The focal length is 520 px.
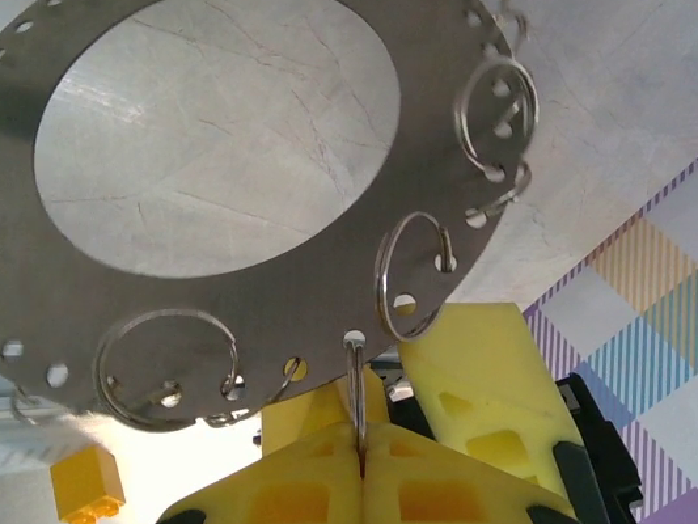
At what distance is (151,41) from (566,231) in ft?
1.440

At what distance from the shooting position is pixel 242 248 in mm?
294

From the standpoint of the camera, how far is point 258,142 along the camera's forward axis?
0.243m

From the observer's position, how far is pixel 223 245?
0.285 metres

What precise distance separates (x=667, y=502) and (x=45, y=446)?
0.628 meters

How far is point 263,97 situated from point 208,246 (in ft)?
0.303

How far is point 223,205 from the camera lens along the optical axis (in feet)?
0.860

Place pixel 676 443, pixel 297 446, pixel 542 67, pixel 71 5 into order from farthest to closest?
pixel 676 443, pixel 542 67, pixel 71 5, pixel 297 446

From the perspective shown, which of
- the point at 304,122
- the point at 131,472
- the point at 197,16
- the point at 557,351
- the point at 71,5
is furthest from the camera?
the point at 557,351

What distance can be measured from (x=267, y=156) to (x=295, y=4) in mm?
74

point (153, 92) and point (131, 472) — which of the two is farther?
point (131, 472)

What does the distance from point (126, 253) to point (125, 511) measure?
0.343 meters

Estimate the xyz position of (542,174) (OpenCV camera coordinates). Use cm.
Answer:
(15.4, -6.9, 40.3)

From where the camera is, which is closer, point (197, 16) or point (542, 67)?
point (197, 16)

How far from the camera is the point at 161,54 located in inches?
7.53

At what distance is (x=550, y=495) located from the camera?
0.065 m

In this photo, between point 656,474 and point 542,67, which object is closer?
point 542,67

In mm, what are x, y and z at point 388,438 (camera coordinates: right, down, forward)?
(6, 28, 82)

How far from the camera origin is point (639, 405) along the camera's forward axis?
23.93 inches

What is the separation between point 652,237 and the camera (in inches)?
24.64

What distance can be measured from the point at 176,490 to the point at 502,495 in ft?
1.704

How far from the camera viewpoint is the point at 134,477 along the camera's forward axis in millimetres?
442

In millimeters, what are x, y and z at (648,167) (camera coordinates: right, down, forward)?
(295, -93, 494)
